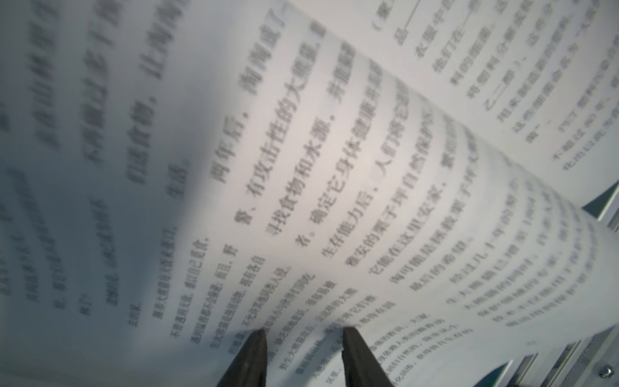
How far are you from the book? Measure from the fingertips.
1: 0.117 meters
2: 0.069 meters
Answer: 2
